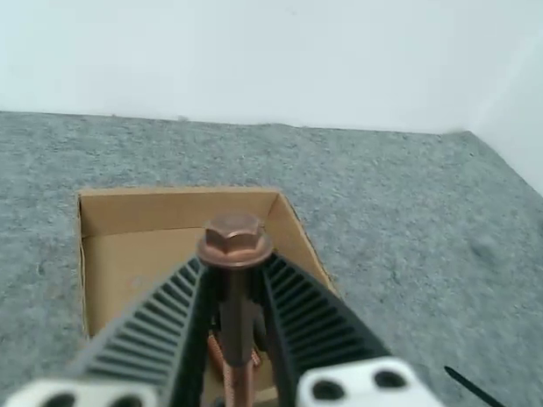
**Which one is deeper in the image, the point at <248, 149> or the point at <89, 46>?**
The point at <248, 149>

**For this image, determine the depth of the point at <294, 285>. Roughly is fine.**
Approx. 4 in

**From where this photo was taken, how far away is the point at <131, 270>? Roughly is fine.**
Approx. 11 in

**What's the depth of the point at <203, 108> in this frame? Roughly is fine.**
Approx. 17 in

**depth of the point at <419, 24>
Roughly is fine.**
Approx. 18 in

**Camera distance of the point at <241, 93>? Roughly is fine.**
Approx. 17 in

**Next, the distance between the point at <203, 108> and the point at <419, 24>. Roughly is fine.**
Approx. 11 in

